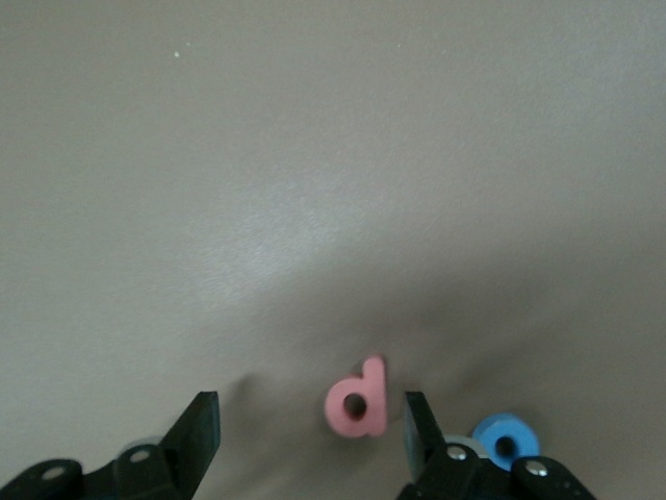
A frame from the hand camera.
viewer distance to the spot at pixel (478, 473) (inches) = 4.1
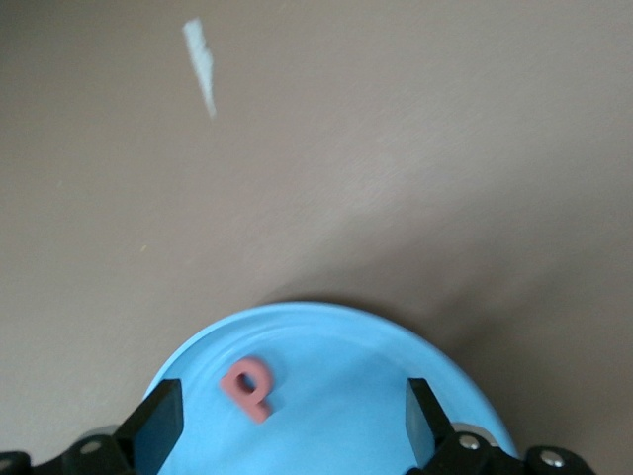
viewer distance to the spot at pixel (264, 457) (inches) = 8.1
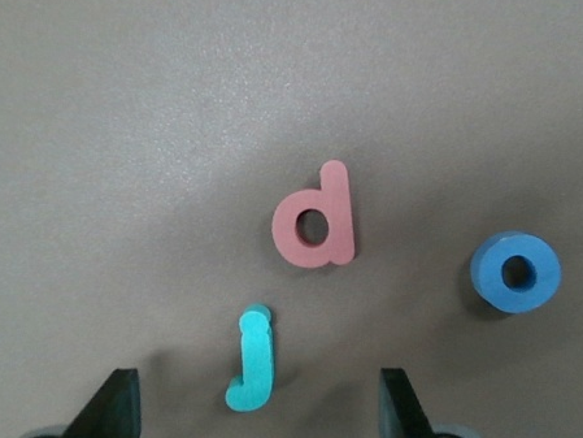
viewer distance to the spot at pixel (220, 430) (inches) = 6.8
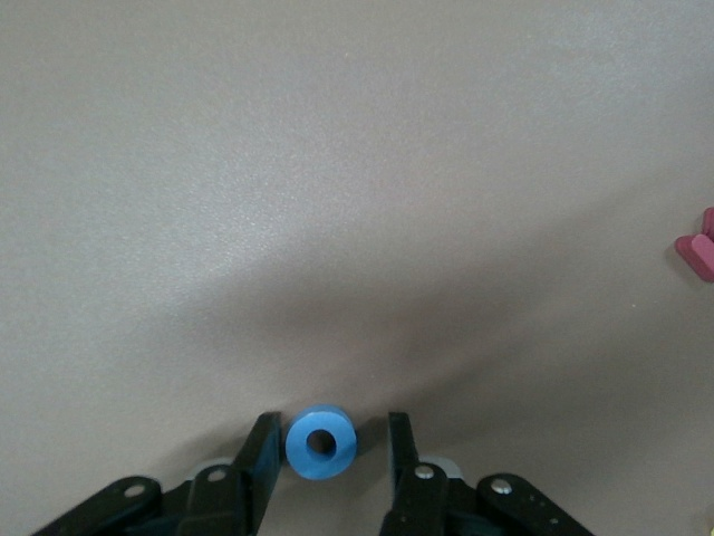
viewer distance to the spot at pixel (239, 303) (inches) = 6.1
